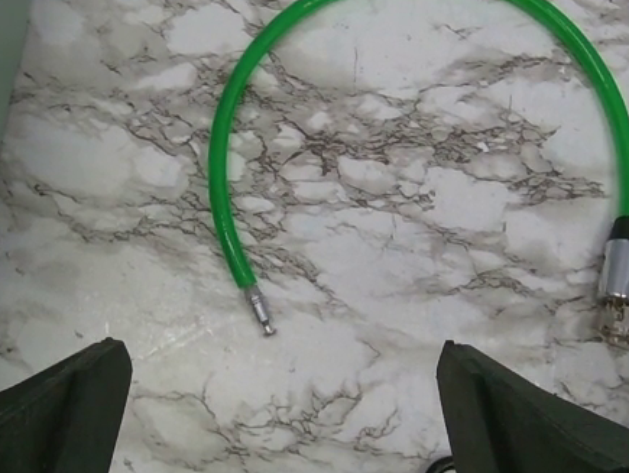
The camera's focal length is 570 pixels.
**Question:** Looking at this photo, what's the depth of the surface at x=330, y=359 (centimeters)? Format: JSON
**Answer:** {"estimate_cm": 34.6}

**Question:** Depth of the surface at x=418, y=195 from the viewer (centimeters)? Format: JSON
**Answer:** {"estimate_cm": 37.9}

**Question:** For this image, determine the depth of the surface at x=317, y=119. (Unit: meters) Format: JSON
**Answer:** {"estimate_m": 0.388}

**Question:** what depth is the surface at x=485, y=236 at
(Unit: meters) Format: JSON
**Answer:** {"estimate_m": 0.375}

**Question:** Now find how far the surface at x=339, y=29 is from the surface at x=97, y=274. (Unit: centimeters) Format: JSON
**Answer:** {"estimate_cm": 23.3}

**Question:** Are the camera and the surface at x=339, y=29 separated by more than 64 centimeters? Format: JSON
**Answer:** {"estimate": false}

